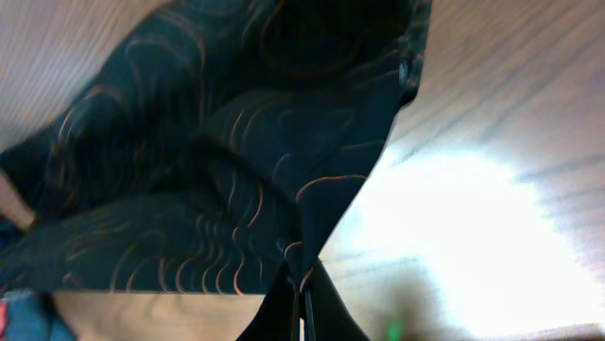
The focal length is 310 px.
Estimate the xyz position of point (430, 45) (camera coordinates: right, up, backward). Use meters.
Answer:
(0.087, 0.082, -0.203)

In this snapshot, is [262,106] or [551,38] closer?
[551,38]

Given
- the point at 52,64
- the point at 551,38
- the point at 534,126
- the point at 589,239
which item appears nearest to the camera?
the point at 551,38

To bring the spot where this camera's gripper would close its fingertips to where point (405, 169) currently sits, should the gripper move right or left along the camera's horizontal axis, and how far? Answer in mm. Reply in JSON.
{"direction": "right", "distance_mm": 85}

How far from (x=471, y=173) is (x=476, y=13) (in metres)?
0.110

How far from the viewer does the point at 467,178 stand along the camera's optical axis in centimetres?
23.4

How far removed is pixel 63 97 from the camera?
1.124ft

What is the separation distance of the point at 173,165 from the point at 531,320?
14.42 inches

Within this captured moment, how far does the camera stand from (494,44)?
0.627ft

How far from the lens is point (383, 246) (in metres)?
0.288

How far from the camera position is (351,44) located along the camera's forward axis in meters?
0.220

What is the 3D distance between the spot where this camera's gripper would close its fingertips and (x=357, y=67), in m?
0.175

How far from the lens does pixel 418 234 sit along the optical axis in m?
0.270

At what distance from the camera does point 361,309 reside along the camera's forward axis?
1.097 ft

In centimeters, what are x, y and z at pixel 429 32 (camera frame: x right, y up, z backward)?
(8.5, 8.9, -20.0)

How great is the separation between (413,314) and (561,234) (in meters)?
0.153

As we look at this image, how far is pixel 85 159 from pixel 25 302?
42.3 centimetres

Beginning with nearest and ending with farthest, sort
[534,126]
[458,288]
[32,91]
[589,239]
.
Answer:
[534,126] → [589,239] → [458,288] → [32,91]

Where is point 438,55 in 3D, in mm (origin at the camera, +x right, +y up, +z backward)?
(93, 76, -204)

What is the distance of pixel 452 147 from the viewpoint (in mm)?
228

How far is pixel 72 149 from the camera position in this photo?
359 mm

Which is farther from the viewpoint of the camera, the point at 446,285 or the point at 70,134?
the point at 70,134

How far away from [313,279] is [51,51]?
1.275 feet

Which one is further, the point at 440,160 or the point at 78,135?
the point at 78,135

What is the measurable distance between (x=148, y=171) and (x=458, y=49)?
308 mm

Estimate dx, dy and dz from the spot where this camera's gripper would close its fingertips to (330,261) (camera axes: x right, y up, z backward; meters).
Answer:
(0.032, -0.061, -0.224)

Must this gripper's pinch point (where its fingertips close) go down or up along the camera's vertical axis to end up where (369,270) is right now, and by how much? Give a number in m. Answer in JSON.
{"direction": "down", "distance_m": 0.066}
